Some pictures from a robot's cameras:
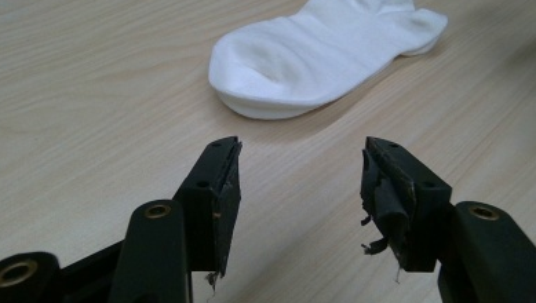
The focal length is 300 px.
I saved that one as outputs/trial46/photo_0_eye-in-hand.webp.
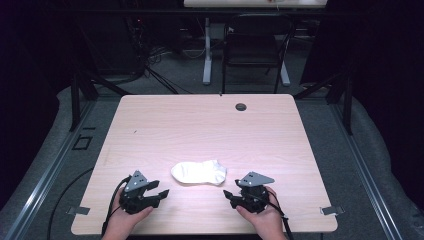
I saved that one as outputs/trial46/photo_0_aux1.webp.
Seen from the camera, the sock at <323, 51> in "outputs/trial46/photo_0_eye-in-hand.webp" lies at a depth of 0.200 meters.
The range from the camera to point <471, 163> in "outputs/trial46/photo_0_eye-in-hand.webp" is 0.173 meters.
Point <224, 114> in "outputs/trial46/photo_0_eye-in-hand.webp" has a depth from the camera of 0.180 meters.
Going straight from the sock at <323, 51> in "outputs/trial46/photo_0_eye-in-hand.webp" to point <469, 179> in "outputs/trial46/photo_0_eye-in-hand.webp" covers 0.119 meters.
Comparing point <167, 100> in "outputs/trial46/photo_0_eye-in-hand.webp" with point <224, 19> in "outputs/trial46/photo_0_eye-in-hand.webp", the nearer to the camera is point <167, 100> in "outputs/trial46/photo_0_eye-in-hand.webp".
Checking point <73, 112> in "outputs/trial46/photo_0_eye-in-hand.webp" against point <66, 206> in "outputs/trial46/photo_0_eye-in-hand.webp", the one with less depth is point <66, 206> in "outputs/trial46/photo_0_eye-in-hand.webp".
